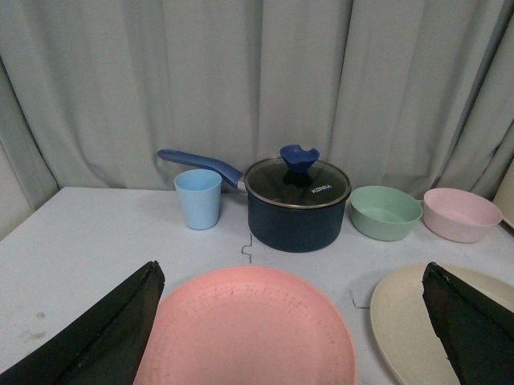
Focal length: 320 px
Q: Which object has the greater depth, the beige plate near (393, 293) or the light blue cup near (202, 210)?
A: light blue cup
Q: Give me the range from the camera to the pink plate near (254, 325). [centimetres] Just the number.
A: 38.2
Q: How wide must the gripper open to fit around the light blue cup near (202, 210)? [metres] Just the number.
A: 0.065
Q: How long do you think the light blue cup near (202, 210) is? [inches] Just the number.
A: 4.1
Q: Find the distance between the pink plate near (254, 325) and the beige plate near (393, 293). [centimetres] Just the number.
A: 18.7
